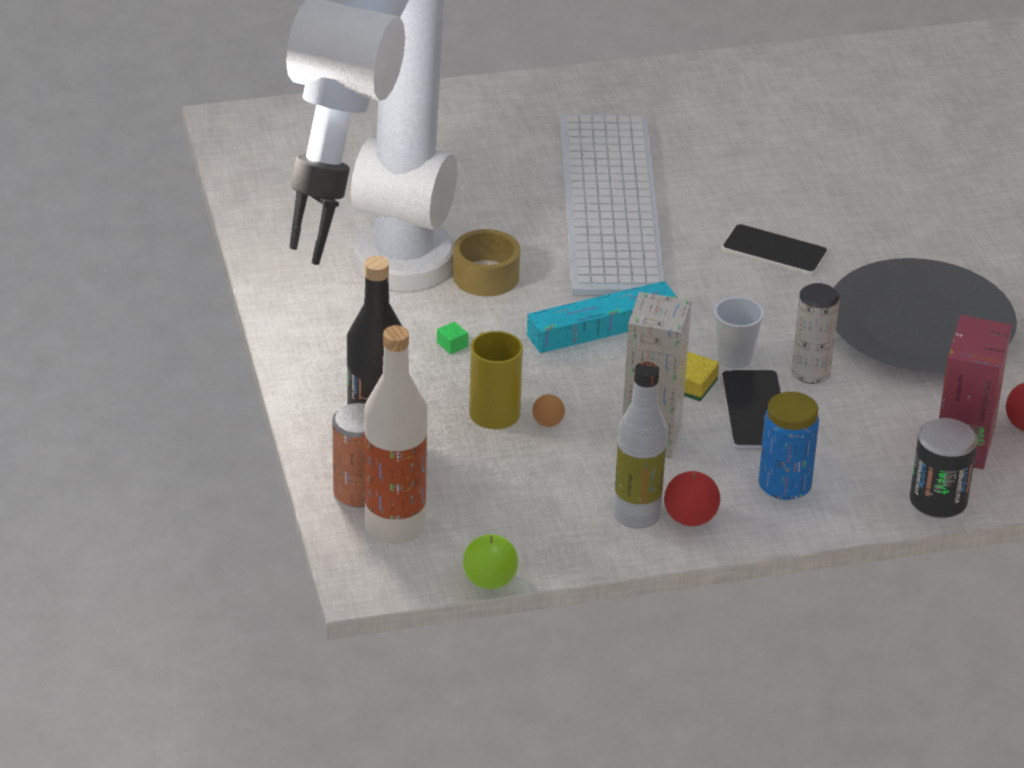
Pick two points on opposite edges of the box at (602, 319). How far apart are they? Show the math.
Physical span ~ 5.5 cm
Endpoints: (597, 297), (607, 336)
Span in pixels = sqrt((607 - 597)**2 + (336 - 297)**2) = 40 px
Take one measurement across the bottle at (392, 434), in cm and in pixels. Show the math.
Physical span ~ 7.4 cm
Endpoints: (365, 434), (426, 434)
Span in pixels = 426 - 365 = 61 px
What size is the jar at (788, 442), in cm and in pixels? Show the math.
Physical span ~ 14.0 cm
Endpoints: (783, 499), (794, 392)
Span in pixels = sqrt((794 - 783)**2 + (499 - 392)**2) = 108 px
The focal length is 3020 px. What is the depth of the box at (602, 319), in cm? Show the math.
Depth = focal length * physical span / span in pixels = 3020 * 5.5 / 40 = 415.2 cm
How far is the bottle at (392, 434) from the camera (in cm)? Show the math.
Depth = focal length * physical span / span in pixels = 3020 * 7.4 / 61 = 366.4 cm
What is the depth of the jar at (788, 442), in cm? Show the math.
Depth = focal length * physical span / span in pixels = 3020 * 14.0 / 108 = 391.5 cm
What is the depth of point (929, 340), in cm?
410.7
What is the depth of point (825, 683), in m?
4.877
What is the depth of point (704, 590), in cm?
504.4
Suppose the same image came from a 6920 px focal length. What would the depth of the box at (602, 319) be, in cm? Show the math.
Depth = focal length * physical span / span in pixels = 6920 * 5.5 / 40 = 951.5 cm
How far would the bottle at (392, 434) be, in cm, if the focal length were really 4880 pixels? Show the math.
Depth = focal length * physical span / span in pixels = 4880 * 7.4 / 61 = 592.0 cm
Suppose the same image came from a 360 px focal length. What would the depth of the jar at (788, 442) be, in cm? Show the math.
Depth = focal length * physical span / span in pixels = 360 * 14.0 / 108 = 46.7 cm
